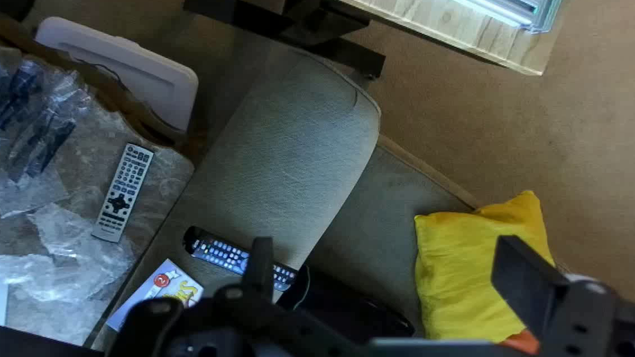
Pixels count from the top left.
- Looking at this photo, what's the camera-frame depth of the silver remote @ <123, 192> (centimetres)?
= 78.0
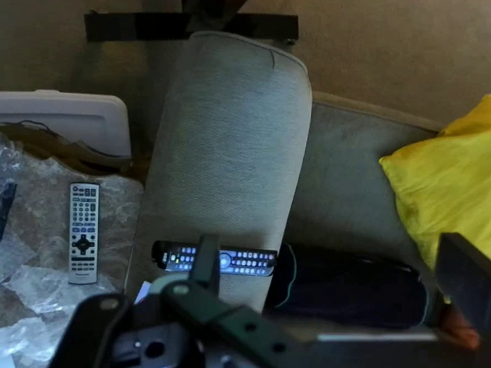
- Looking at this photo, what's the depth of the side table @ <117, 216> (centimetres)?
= 79.0
